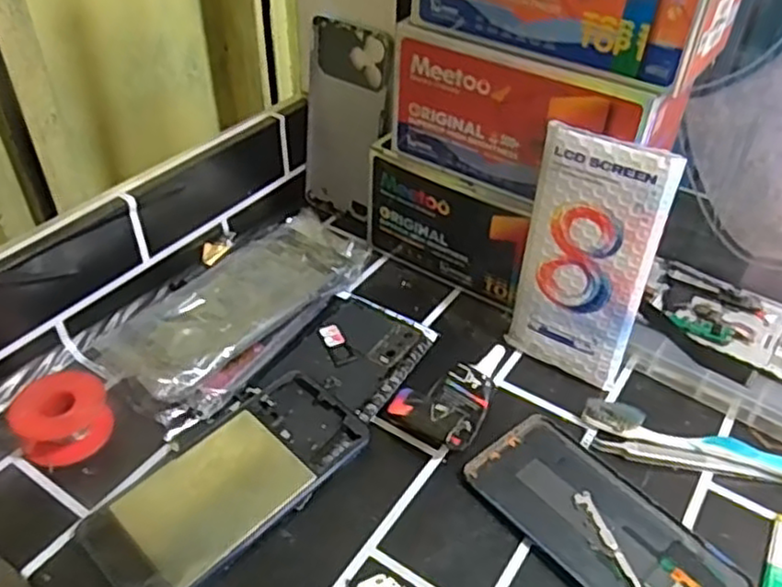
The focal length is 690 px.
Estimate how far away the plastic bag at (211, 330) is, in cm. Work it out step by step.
Edge pixels: (125, 398), (361, 243)
True span ≈ 20.4 cm
Span in pixels = √((361 − 125)² + (398 − 243)²) = 282 px
Distance = focal length × true span ÷ span in pixels = 690 × 20.4 ÷ 282 = 49.9 cm
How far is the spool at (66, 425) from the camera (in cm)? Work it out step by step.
Edge pixels: (7, 425), (106, 392)
True span ≈ 6.5 cm
Span in pixels = √((106 − 7)² + (425 − 392)²) = 104 px
Distance = focal length × true span ÷ span in pixels = 690 × 6.5 ÷ 104 = 43.1 cm
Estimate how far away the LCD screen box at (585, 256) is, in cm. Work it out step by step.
Edge pixels: (617, 139), (557, 368)
True span ≈ 15.1 cm
Span in pixels = √((617 − 557)² + (368 − 139)²) = 237 px
Distance = focal length × true span ÷ span in pixels = 690 × 15.1 ÷ 237 = 44.0 cm
